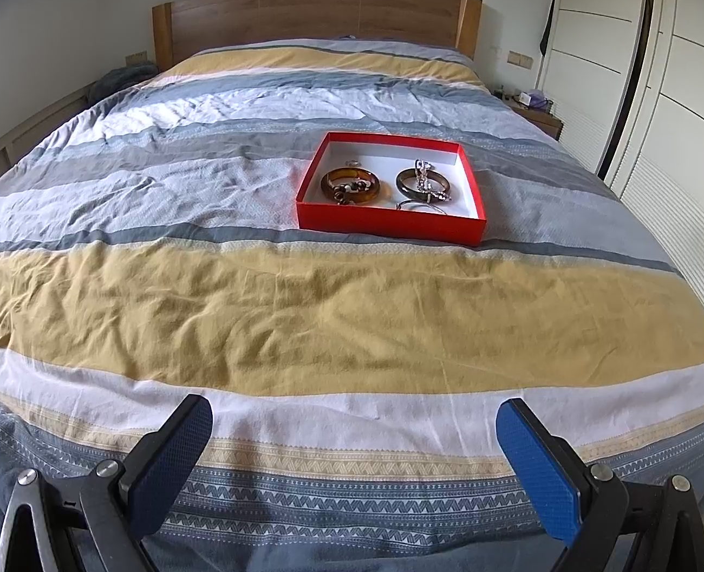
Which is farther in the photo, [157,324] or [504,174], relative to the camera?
[504,174]

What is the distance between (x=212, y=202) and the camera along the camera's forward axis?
0.403 m

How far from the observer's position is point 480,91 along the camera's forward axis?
113.8cm

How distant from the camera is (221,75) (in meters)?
1.129

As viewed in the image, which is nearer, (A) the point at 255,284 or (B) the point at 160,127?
(A) the point at 255,284

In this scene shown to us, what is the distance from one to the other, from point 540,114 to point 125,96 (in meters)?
2.081

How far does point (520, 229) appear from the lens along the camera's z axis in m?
0.386

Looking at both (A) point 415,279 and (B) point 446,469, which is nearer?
(B) point 446,469

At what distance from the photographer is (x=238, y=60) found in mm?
1205

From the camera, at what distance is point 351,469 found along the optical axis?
18.0 centimetres

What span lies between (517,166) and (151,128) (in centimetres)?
82.4

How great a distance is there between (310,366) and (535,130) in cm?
94.7

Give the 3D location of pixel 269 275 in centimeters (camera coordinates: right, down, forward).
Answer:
(-7.8, -1.0, 31.0)

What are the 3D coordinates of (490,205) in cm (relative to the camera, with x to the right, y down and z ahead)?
(18.8, -11.1, 41.7)

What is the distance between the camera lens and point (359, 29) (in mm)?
1437

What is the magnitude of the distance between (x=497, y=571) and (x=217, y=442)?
19.7cm

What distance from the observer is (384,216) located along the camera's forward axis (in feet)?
1.126

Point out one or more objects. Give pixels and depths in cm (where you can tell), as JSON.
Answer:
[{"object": "amber bangle", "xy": [350, 187]}, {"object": "dark bangle", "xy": [423, 181]}, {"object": "wooden headboard", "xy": [315, 15]}, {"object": "nightstand", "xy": [544, 121], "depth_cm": 147.5}, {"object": "thin silver ring-shaped bracelet", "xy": [423, 207]}, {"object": "shallow red box", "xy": [391, 226], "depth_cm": 35.1}]
